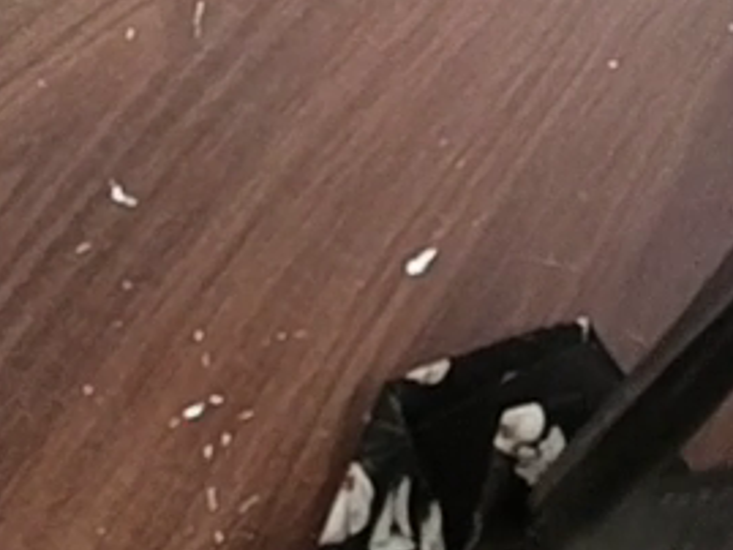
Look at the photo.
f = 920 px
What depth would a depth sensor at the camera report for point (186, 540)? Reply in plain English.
About 15.9 centimeters from the camera.
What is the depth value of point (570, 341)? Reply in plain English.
19.1 centimeters from the camera.
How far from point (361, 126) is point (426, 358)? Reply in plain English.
Close to 6.6 centimeters.
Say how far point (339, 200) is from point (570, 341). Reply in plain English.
The distance is about 6.2 centimeters.
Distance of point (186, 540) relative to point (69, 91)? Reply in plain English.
Best guess: 11.7 centimeters.
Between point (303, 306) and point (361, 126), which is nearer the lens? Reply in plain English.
The closer one is point (303, 306).
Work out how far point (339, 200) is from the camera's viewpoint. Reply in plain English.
Roughly 21.0 centimeters from the viewpoint.
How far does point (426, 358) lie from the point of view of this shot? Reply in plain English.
19.0 centimeters or so.
